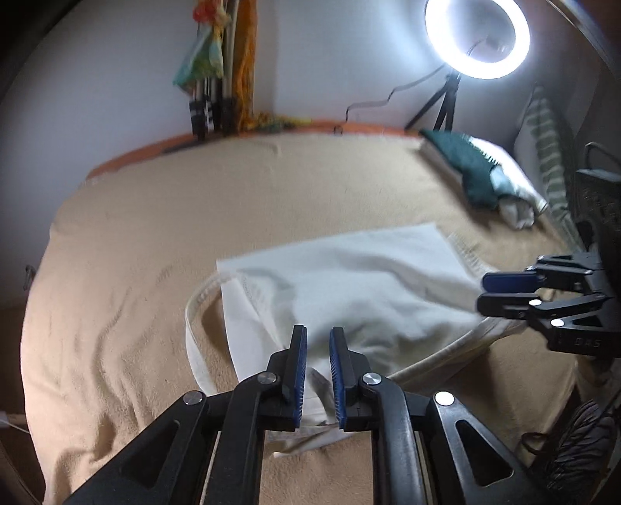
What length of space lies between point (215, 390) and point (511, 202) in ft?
1.59

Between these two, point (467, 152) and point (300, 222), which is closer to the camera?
point (300, 222)

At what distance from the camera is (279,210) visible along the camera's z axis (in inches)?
9.48

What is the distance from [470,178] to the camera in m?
0.29

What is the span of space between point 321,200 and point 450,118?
43.0 centimetres

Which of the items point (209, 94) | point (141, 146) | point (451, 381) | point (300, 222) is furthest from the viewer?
point (141, 146)

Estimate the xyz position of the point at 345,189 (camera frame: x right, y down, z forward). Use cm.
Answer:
(3.9, -9.4, 27.7)

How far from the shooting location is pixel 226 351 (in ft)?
0.51

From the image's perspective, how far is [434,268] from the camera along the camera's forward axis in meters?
0.20

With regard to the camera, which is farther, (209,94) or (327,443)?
(209,94)

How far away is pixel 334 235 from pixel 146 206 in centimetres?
22.3

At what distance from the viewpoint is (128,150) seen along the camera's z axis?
12.61 inches

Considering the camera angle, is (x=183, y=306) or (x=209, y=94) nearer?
(x=183, y=306)

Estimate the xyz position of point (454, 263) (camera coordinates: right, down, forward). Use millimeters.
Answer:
(145, -4, 214)

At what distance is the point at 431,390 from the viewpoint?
0.492 ft

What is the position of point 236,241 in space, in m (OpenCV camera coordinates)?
(-0.071, -0.024, 0.211)

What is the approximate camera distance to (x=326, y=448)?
0.12m

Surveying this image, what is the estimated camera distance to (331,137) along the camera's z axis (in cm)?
37.2

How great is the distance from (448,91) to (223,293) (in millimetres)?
603

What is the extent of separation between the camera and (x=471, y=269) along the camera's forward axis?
0.706ft

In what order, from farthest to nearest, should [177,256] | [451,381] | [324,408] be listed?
1. [177,256]
2. [451,381]
3. [324,408]

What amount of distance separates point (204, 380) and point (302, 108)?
0.48 m

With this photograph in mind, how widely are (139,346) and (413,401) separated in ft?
0.62
